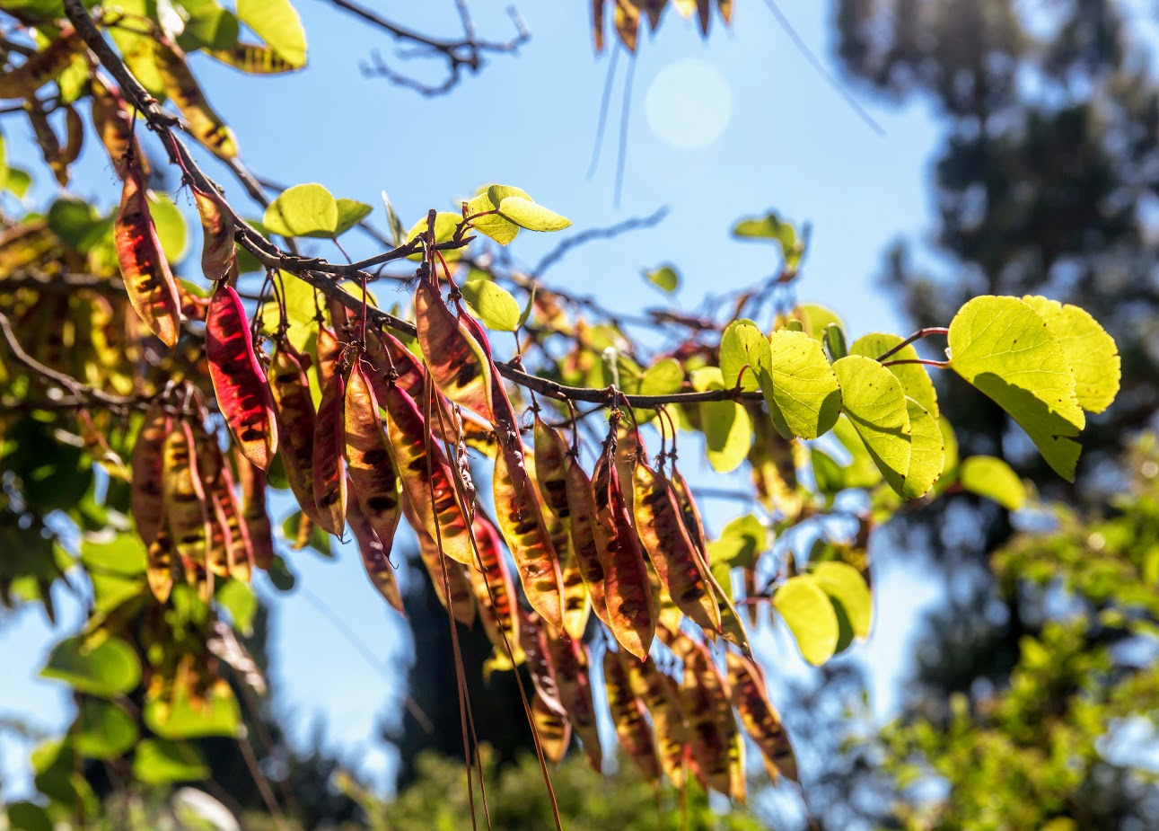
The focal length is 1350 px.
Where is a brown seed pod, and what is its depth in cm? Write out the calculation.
Position in the image: (145, 262)
Opposite edges: (128, 167), (166, 344)
Apparent size = sqrt((166 - 128)^2 + (344 - 167)^2) = 181 px
Physical size: about 7.5 cm
Depth = focal length * physical size / apparent size = 1350 * 7.5 / 181 = 55.9 cm
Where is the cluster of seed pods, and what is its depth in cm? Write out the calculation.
Position in the image: (460, 545)
Opposite edges: (122, 267), (794, 764)
Apparent size = sqrt((794 - 122)^2 + (764 - 267)^2) = 836 px
Physical size: about 33.8 cm
Depth = focal length * physical size / apparent size = 1350 * 33.8 / 836 = 54.6 cm
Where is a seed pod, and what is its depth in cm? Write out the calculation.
Position in the image: (620, 561)
Opposite edges: (609, 433), (641, 658)
Apparent size = sqrt((641 - 609)^2 + (658 - 433)^2) = 227 px
Physical size: about 8.8 cm
Depth = focal length * physical size / apparent size = 1350 * 8.8 / 227 = 52.3 cm
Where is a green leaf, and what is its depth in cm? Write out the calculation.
Position in the image: (1022, 374)
Opposite edges: (972, 299), (1076, 462)
Apparent size = sqrt((1076 - 972)^2 + (462 - 299)^2) = 193 px
Physical size: about 8.0 cm
Depth = focal length * physical size / apparent size = 1350 * 8.0 / 193 = 56.0 cm
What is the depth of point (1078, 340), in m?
0.59
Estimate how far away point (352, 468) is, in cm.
50.3
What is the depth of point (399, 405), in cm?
50.7
